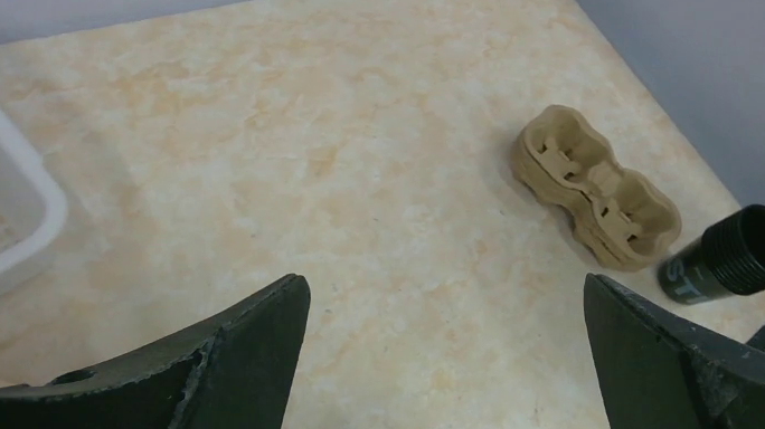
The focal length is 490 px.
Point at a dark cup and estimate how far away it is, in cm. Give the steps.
Pixel: (744, 258)
Endpoints: (716, 222), (742, 296)
Size in the image = sqrt((742 - 716)^2 + (296 - 222)^2) = 78 px
True size ≈ 8.5 cm
Depth = focal length * true size / size in the image = 490 * 8.5 / 78 = 53.4 cm
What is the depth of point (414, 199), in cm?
56.9
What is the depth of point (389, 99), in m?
0.620
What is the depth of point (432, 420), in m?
0.471
